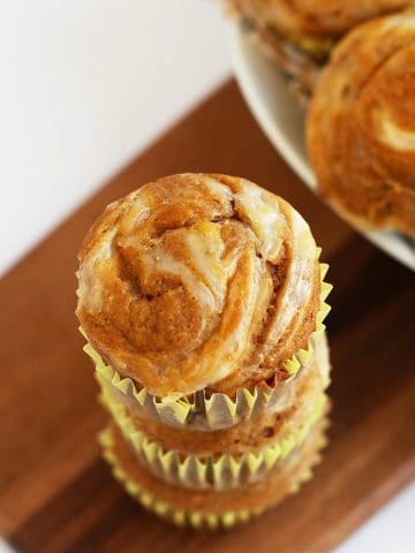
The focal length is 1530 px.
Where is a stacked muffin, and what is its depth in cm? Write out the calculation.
Position in the image: (205, 347)
Edge pixels: (188, 174), (226, 523)
Span in the image = sqrt((226 - 188)^2 + (523 - 174)^2) = 351 px
Physical span: about 10.5 cm
Distance = focal length * physical span / span in the image = 1530 * 10.5 / 351 = 45.8 cm
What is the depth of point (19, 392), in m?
0.602
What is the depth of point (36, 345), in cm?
61.2
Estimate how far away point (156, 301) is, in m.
0.446
